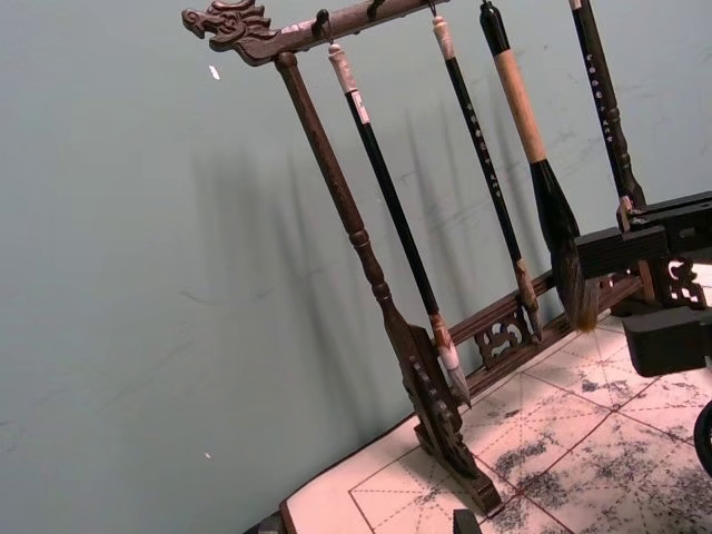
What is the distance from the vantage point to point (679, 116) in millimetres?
511

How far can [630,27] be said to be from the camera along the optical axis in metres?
0.478

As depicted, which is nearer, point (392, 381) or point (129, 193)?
point (129, 193)

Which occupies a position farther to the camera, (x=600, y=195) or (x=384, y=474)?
(x=600, y=195)

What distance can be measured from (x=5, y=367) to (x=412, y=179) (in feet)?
1.150

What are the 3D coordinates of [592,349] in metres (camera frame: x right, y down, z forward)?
(0.192, 0.073, 0.357)

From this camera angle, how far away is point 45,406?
32.0 centimetres

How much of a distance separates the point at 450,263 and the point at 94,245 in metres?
0.302

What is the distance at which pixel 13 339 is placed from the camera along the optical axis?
31.1 cm

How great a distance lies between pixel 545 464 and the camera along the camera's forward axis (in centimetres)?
28.1

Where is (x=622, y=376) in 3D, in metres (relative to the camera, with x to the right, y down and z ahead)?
(0.196, 0.086, 0.322)

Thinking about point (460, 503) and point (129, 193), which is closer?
point (460, 503)

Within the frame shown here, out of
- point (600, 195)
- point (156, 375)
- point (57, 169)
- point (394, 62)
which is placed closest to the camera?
point (57, 169)

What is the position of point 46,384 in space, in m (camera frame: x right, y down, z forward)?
(-0.230, 0.091, 0.320)

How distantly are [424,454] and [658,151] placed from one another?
1.440 feet

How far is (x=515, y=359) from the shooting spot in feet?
1.028

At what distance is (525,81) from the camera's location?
1.435 ft

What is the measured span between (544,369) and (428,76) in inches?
10.85

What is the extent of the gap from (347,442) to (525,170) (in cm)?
31.7

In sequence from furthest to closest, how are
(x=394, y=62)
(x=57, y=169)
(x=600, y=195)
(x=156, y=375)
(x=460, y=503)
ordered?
1. (x=600, y=195)
2. (x=394, y=62)
3. (x=156, y=375)
4. (x=57, y=169)
5. (x=460, y=503)

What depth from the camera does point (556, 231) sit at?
0.306m

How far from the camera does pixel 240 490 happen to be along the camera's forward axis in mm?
369

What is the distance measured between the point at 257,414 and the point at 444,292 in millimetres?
202
